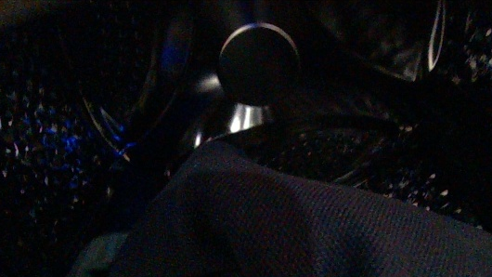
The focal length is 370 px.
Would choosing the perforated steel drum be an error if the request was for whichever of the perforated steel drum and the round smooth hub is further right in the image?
yes
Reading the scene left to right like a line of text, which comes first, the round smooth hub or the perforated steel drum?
the perforated steel drum
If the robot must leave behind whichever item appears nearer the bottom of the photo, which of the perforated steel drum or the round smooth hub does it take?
the round smooth hub
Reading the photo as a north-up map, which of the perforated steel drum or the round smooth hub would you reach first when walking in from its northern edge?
the round smooth hub
